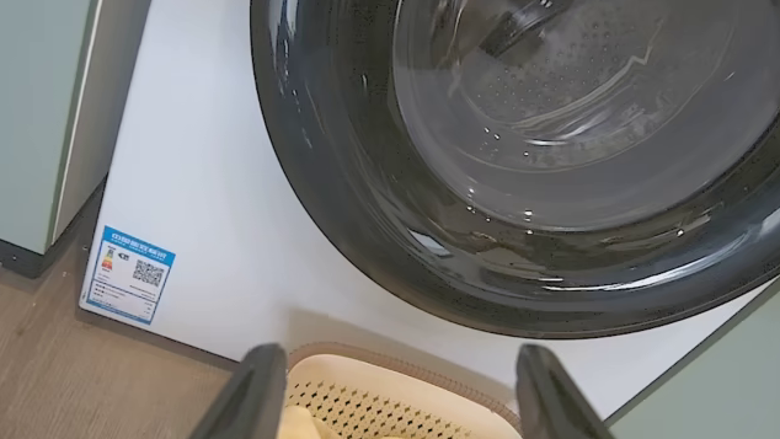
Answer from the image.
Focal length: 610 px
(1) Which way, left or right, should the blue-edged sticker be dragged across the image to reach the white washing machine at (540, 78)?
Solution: right
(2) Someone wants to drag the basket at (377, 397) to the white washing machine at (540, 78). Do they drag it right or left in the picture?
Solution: right
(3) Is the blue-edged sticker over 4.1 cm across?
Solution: Yes.
